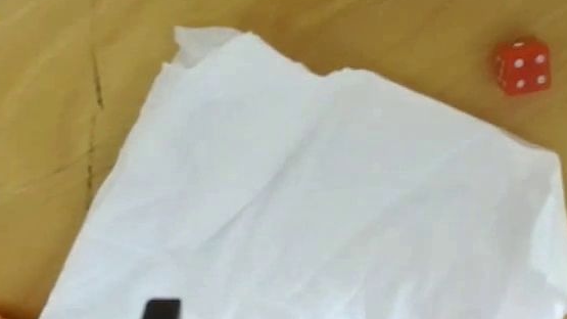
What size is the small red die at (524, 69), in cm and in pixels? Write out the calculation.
Real size: about 1.9 cm
Opposite edges: (518, 40), (529, 92)
Apparent size = sqrt((529 - 518)^2 + (92 - 40)^2) = 53 px
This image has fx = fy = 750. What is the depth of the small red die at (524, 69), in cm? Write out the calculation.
Depth = focal length * real size / apparent size = 750 * 1.9 / 53 = 26.9 cm
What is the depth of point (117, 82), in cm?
28.4
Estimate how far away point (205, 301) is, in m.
0.314
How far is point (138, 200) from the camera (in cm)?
29.8
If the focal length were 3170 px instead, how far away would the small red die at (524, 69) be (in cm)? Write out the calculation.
Depth = focal length * real size / apparent size = 3170 * 1.9 / 53 = 113.6 cm
